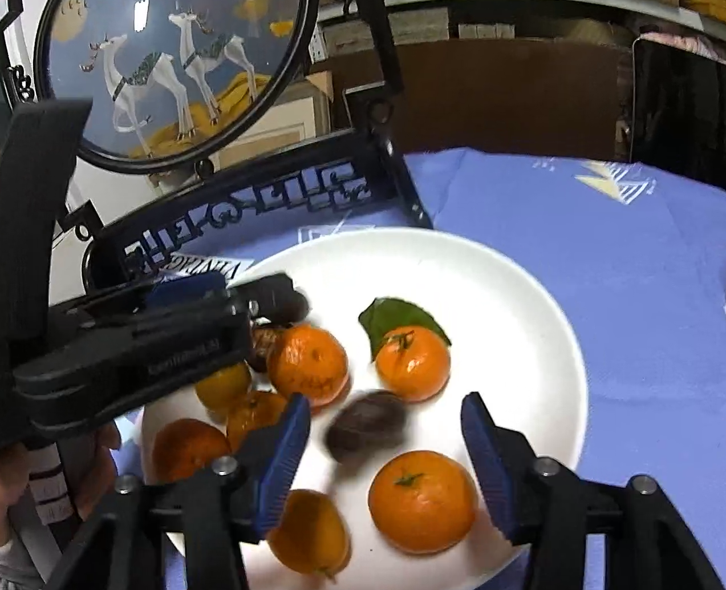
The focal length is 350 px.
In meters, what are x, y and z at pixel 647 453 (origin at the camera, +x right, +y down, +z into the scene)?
(0.151, 0.084, 0.127)

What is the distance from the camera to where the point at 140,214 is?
1.040ft

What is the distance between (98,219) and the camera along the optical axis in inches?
12.32

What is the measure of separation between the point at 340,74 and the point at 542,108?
591 millimetres

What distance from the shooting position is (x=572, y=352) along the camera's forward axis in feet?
0.498

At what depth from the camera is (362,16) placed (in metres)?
0.238

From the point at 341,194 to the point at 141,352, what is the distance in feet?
0.966

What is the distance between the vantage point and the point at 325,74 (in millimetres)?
899

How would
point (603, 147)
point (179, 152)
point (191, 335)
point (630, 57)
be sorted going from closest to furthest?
point (191, 335)
point (179, 152)
point (630, 57)
point (603, 147)

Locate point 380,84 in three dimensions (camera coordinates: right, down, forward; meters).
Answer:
(0.013, -0.193, 0.280)

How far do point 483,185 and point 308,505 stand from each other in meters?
0.351

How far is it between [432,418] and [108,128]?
15.17 inches

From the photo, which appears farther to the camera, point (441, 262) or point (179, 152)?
point (179, 152)

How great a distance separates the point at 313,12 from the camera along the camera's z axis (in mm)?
227

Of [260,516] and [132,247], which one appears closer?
[260,516]

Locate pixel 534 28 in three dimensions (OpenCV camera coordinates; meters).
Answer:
(0.450, -0.741, 0.666)

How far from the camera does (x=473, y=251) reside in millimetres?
228

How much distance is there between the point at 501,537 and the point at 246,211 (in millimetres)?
360

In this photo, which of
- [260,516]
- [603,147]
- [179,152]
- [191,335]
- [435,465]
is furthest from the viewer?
[603,147]

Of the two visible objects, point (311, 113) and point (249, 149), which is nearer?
point (311, 113)

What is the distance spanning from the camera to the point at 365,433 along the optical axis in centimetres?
17.8

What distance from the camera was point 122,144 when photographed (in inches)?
10.55

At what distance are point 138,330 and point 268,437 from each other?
5.1cm
